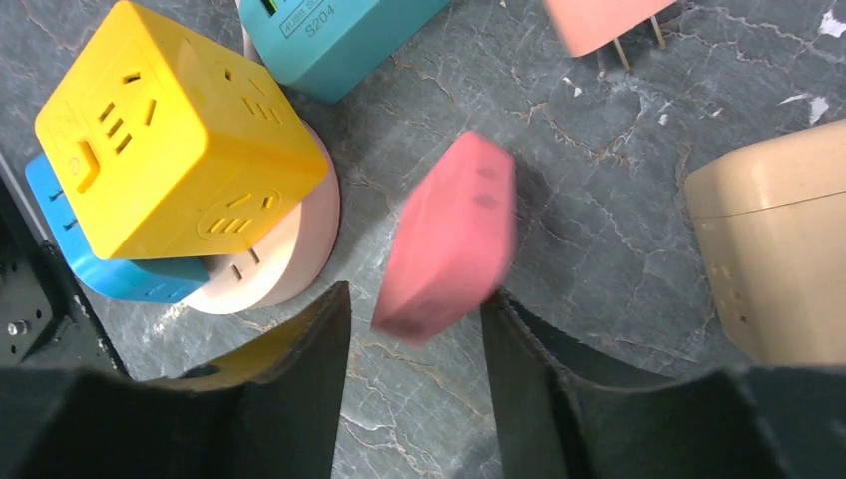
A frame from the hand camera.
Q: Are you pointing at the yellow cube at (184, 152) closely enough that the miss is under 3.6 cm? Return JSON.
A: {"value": false}
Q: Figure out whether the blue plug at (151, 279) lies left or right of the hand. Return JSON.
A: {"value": "left"}
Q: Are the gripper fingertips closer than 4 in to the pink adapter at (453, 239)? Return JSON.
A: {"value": true}
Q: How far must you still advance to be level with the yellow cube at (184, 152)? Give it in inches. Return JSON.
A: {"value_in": 0.5}
